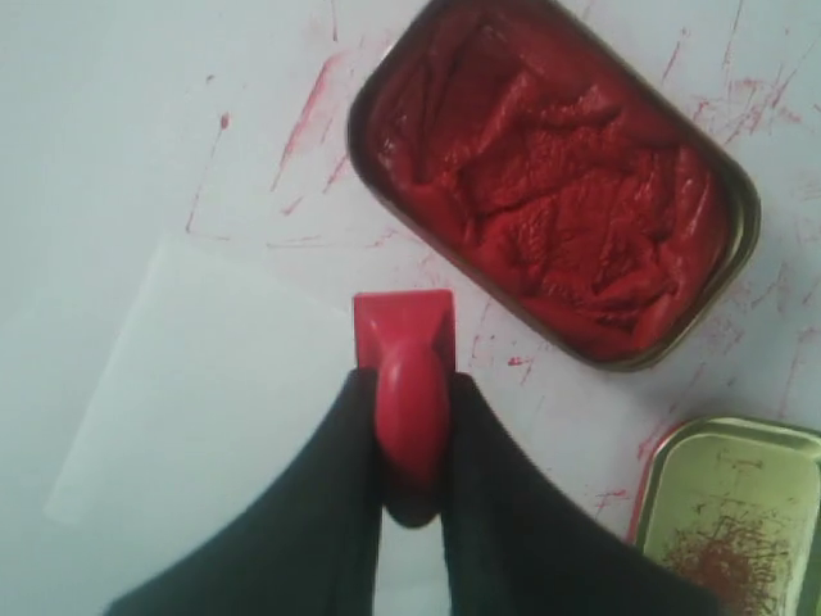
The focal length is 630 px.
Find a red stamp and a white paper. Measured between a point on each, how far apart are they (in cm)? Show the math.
Red stamp: pixel (407, 335), depth ≈ 10.9 cm
White paper: pixel (204, 374), depth ≈ 22.3 cm
Gap in the image plane ≈ 7.5 cm
Depth gap = 22.3 - 10.9 = 11.4 cm
Total distance = √(gap in the image plane² + depth gap²) = √(7.5² + 11.4²) = 13.6 cm
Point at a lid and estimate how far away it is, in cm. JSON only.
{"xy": [739, 512], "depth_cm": 23.1}
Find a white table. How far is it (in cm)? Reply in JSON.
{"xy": [308, 116], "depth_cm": 22.5}
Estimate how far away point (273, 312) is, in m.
0.224
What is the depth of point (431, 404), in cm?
9.7
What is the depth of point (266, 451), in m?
0.224
